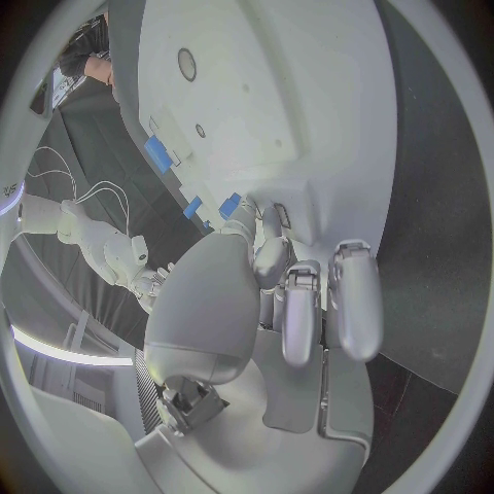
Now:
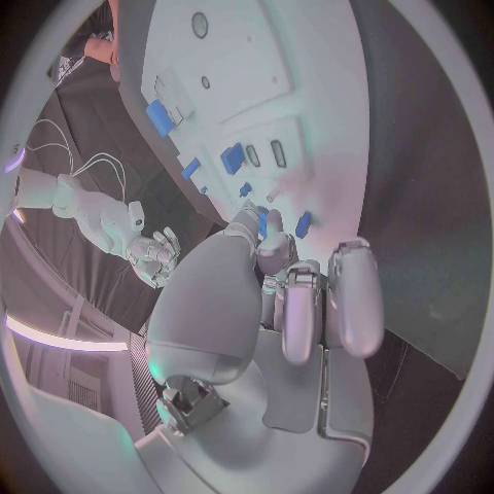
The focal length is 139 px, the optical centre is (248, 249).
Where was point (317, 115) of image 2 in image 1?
[327, 183]
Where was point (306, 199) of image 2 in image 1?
[311, 254]
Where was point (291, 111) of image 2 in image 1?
[298, 174]
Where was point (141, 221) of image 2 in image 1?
[145, 256]
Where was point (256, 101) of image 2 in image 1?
[258, 161]
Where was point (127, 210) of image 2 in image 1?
[130, 244]
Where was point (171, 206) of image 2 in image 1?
[176, 226]
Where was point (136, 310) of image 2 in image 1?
[141, 328]
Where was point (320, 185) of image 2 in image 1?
[326, 246]
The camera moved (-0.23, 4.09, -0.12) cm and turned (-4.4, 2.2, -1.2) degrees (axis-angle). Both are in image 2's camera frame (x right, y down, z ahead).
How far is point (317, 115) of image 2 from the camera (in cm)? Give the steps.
Same point in image 1: (327, 183)
Lens distortion: too large to triangulate
Depth ≈ 7.9 cm
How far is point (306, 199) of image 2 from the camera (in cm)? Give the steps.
Same point in image 1: (311, 254)
Lens distortion: too large to triangulate
Depth ≈ 14.8 cm
